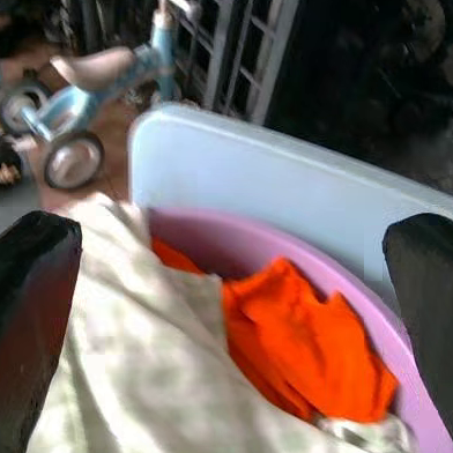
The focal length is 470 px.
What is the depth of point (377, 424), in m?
0.301
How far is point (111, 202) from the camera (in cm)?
35.5
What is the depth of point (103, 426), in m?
0.257
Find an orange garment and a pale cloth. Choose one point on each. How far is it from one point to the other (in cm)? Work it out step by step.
Orange garment: at (302, 334), depth ≈ 33.2 cm
Pale cloth: at (141, 393), depth ≈ 26.7 cm
Offset across the image ≈ 10.7 cm
Depth offset = 33.2 - 26.7 = 6.5 cm
Distance = sqrt(offset across the image^2 + depth offset^2) = sqrt(10.7^2 + 6.5^2) = 12.5 cm
